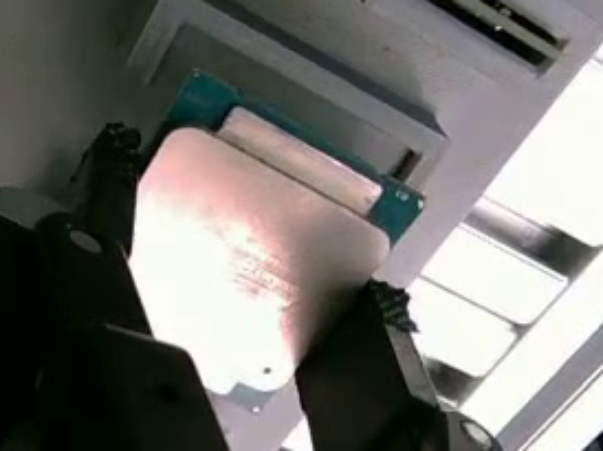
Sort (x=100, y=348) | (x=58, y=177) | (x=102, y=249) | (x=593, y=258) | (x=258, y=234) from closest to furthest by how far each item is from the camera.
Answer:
(x=100, y=348) → (x=102, y=249) → (x=258, y=234) → (x=58, y=177) → (x=593, y=258)

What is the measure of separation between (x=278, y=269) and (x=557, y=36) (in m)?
0.056

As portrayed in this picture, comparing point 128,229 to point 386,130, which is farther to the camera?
point 386,130

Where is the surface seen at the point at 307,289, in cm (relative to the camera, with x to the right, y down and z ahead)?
(0.1, 1.1, 14.8)

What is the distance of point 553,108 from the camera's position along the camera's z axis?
0.596ft

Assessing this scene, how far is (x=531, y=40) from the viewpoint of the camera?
135 millimetres

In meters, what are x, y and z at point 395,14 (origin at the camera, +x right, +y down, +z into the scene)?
(0.014, -0.032, 0.139)

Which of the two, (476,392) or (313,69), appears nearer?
(313,69)

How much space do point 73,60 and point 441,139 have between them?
67mm

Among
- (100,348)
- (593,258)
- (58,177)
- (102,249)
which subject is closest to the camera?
(100,348)

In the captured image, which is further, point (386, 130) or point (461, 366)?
point (461, 366)

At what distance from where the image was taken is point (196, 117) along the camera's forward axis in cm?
13.4

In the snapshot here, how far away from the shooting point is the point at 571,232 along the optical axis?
197 millimetres

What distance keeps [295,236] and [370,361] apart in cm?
2.3

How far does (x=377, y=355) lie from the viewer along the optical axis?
0.139 meters

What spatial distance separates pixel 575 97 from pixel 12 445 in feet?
0.440

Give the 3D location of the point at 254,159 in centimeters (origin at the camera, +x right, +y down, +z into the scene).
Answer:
(-0.7, -1.0, 13.6)

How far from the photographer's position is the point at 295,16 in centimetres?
15.9

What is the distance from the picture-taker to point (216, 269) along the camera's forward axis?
143 mm

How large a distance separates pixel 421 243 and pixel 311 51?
48 millimetres

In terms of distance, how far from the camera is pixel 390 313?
5.70 inches

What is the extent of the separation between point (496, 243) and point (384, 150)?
4.6 centimetres

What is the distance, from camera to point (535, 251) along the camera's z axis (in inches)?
7.87
